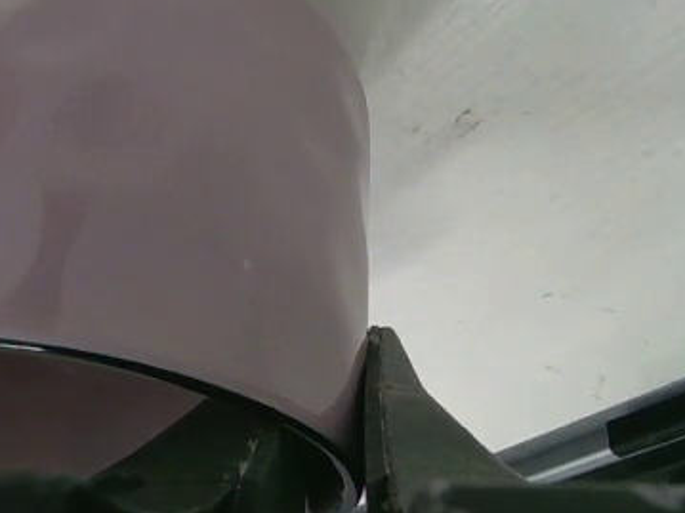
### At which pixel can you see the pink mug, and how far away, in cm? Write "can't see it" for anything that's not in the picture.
(119, 187), 10 cm

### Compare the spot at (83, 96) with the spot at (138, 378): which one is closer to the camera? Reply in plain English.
The spot at (83, 96), by the look of it.

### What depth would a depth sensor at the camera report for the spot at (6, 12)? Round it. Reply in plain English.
12 cm.

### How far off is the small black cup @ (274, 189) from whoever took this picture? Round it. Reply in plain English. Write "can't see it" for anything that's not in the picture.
can't see it

